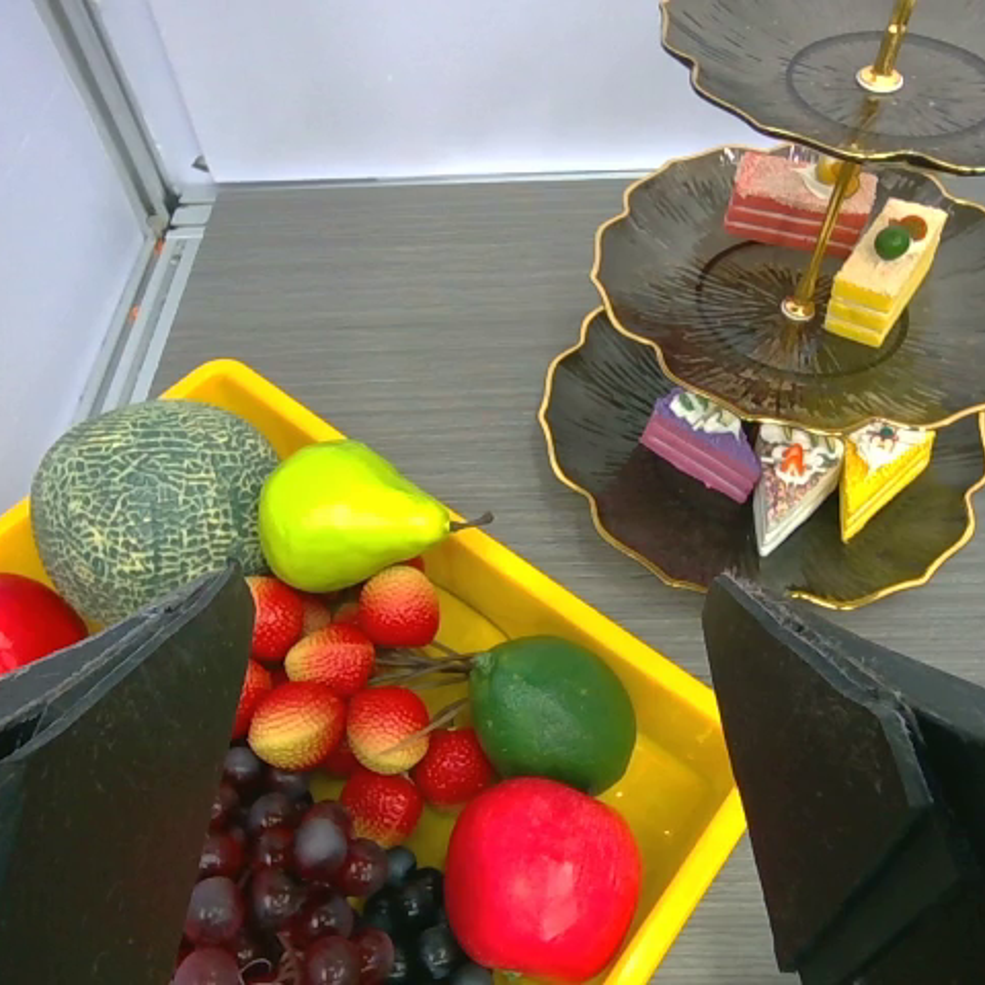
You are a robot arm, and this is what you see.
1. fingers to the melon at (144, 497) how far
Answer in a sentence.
That's about 25.0 centimetres.
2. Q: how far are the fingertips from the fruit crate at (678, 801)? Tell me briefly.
roughly 26.8 centimetres
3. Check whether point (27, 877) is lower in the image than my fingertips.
Yes.
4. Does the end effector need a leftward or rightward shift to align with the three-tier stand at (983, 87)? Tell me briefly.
Right, no doubt.
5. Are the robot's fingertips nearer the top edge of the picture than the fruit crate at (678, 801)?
Yes.
